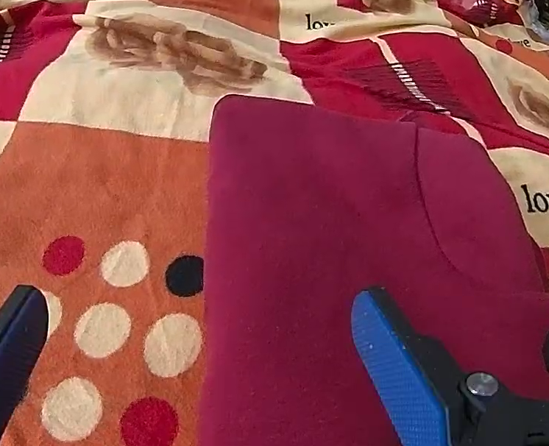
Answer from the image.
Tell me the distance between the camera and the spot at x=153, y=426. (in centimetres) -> About 20.3 centimeters
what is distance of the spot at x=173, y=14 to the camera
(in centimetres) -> About 49.0 centimeters
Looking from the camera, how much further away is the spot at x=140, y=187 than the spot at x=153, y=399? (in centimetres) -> About 10.5 centimeters
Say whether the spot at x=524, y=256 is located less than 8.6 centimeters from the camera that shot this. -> No
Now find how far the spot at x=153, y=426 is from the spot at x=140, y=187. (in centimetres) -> About 17.8 centimeters
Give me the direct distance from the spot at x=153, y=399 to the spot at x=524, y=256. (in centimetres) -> About 20.3 centimeters
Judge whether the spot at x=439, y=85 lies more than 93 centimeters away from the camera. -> No
